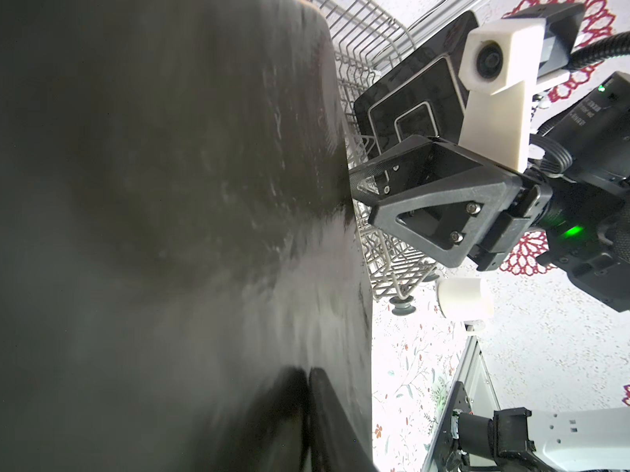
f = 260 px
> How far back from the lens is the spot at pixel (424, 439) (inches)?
approximately 19.4 inches
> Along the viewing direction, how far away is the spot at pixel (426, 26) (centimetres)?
approximately 67.6 centimetres
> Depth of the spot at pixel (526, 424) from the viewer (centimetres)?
approximately 48.7 centimetres
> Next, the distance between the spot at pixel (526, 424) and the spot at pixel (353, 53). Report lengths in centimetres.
approximately 73.8 centimetres
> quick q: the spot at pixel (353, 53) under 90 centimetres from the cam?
yes
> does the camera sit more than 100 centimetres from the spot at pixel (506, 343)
no
